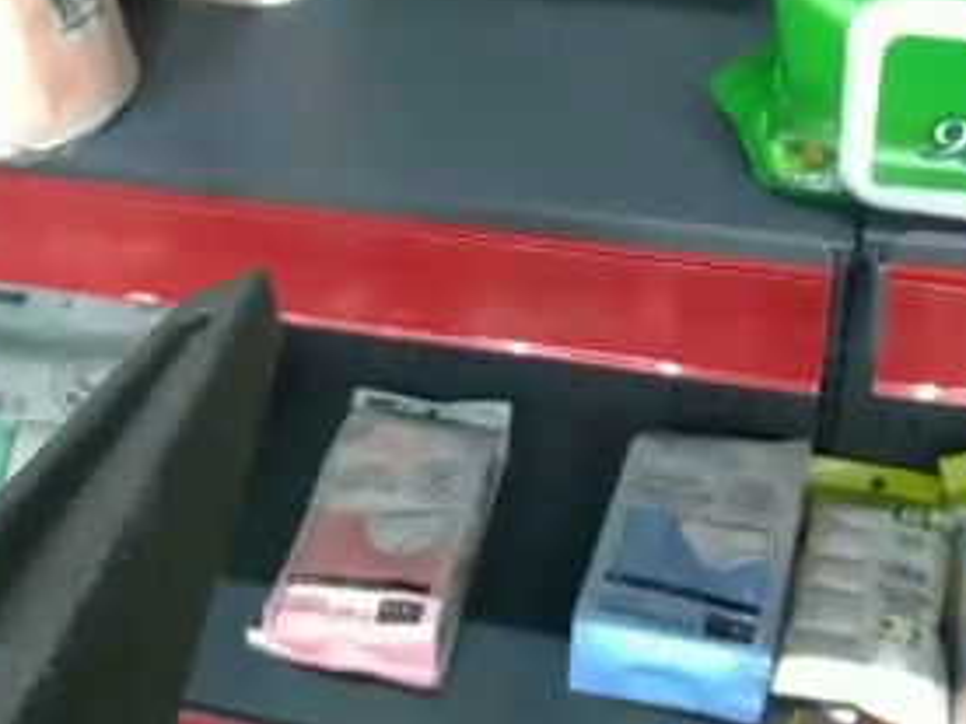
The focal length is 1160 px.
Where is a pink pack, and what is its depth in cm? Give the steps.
Position in the image: (365, 596)
Edges: (308, 506), (473, 553)
Apparent size = sqrt((473 - 308)**2 + (553 - 506)**2) = 172 px
Actual size ~ 11.7 cm
Distance from the camera = focal length * actual size / apparent size = 1160 * 11.7 / 172 = 78.9 cm
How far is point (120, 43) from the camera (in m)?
0.421
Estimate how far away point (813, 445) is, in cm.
80.9
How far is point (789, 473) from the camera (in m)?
0.763
